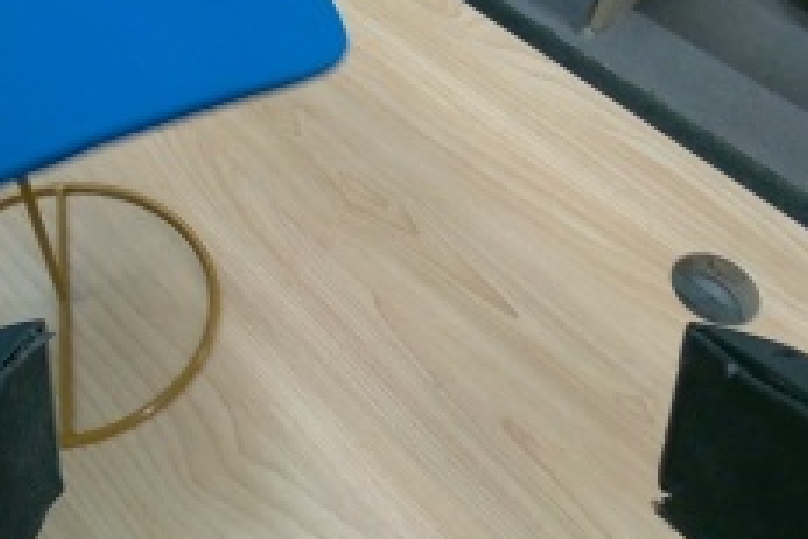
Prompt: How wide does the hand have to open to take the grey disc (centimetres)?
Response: 4.6 cm

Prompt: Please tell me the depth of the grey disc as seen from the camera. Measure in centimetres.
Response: 42.2 cm

